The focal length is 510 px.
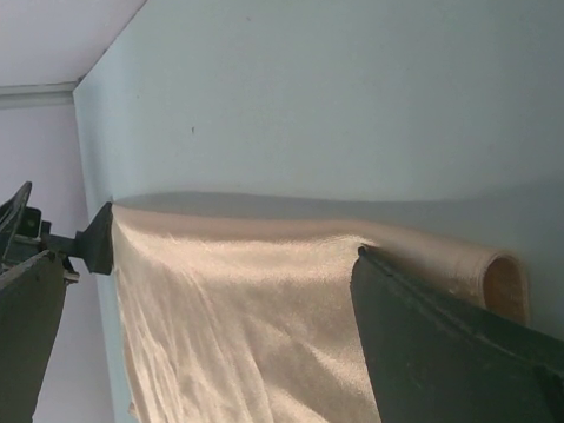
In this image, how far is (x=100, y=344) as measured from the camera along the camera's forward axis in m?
0.823

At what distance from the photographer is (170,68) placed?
0.956ft

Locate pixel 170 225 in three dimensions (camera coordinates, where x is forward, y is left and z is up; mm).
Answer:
(317, 72, -9)

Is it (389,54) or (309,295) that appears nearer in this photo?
(389,54)

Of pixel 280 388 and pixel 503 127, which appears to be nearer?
pixel 503 127

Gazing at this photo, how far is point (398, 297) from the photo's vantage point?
0.118m

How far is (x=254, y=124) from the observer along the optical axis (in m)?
0.205

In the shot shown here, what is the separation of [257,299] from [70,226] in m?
0.657

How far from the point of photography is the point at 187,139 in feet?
0.919

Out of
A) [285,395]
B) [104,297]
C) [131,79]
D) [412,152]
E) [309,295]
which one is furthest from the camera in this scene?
[104,297]

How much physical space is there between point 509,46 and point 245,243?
13.6cm

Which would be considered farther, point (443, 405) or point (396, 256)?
point (396, 256)

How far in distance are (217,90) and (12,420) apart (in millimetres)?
168

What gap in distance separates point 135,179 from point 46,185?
17.07 inches

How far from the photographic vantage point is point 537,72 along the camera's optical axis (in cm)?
10.1

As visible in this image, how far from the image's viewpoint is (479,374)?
0.085 m

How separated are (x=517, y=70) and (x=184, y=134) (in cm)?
20.8

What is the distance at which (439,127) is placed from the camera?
0.404 feet

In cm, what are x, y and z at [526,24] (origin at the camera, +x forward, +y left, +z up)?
(10.1, -4.6, 3.5)

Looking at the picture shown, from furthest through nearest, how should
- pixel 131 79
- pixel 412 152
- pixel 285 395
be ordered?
pixel 131 79
pixel 285 395
pixel 412 152

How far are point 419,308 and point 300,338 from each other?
0.092 meters

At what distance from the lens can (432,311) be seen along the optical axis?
0.103 metres

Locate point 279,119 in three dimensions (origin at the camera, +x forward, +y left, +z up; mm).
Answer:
(188, 2, 34)
